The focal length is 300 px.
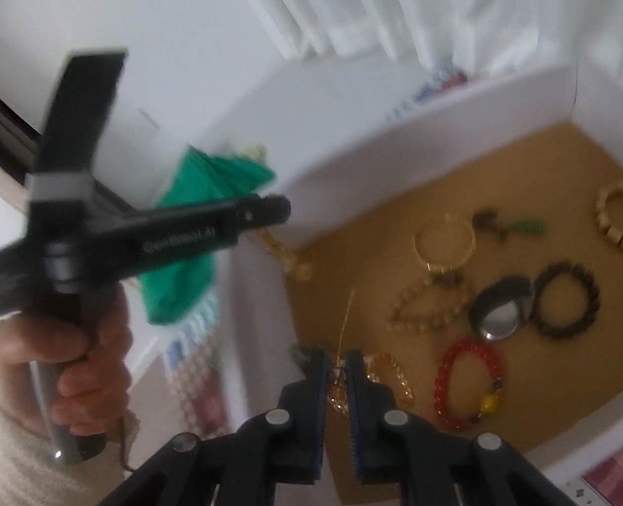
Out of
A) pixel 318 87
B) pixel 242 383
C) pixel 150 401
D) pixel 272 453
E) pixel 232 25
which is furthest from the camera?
pixel 150 401

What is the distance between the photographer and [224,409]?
30.6cm

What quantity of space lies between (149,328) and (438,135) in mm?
1460

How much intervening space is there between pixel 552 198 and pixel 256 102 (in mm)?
709

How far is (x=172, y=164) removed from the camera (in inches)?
31.60

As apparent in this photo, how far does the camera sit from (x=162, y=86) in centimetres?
65.6

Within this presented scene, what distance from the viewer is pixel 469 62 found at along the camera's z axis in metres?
0.35

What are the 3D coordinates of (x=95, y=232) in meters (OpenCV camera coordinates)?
(-0.077, -0.009, 0.088)

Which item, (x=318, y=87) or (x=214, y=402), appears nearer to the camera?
(x=214, y=402)

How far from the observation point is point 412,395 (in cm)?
22.0

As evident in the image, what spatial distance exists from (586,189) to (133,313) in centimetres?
152.6

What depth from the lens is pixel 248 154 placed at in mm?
558

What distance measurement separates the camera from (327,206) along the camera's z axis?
1.050ft

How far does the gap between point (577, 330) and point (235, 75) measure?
0.92 meters

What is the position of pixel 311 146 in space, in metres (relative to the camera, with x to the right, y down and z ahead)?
(-0.003, -0.177, 0.482)

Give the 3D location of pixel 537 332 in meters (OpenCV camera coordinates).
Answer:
(0.183, 0.062, 0.190)

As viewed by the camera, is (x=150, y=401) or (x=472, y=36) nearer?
(x=472, y=36)

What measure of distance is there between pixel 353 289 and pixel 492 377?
0.517ft

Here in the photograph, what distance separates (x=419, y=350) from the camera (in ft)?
0.78

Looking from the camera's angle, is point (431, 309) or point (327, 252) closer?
point (431, 309)

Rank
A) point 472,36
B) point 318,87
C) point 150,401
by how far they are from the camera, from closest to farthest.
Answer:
point 472,36 < point 318,87 < point 150,401

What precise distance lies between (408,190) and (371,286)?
0.394ft

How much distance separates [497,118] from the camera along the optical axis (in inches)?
10.20
